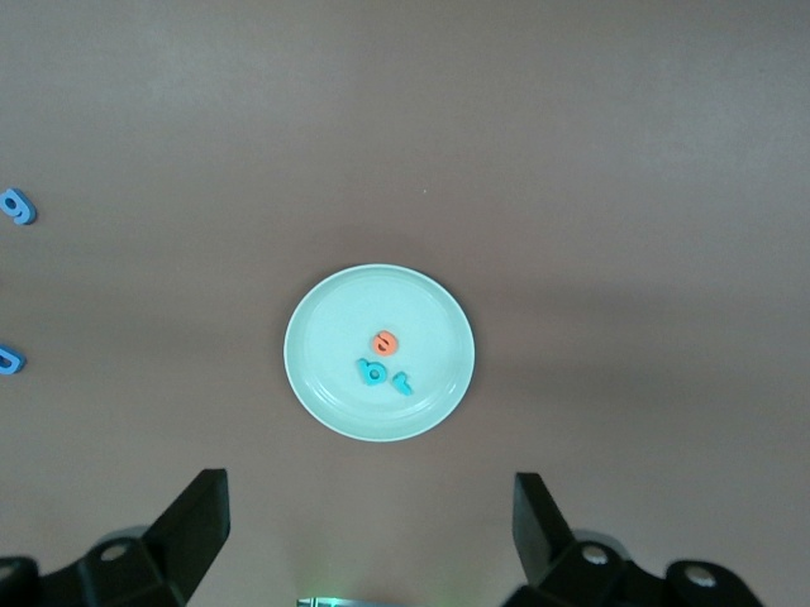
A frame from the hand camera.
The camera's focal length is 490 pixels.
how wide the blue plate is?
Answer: 19.7 cm
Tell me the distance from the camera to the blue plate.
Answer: 54.5 cm
